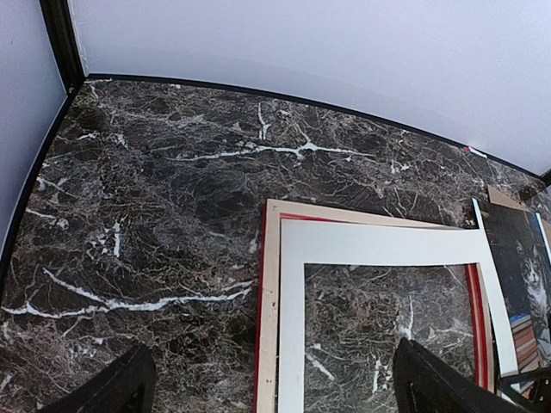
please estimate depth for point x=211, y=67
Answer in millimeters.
409 mm
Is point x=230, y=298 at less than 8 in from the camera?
No
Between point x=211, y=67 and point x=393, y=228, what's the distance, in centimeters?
34.7 cm
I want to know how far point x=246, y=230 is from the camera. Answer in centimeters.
32.5 cm
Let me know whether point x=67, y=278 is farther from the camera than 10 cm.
Yes
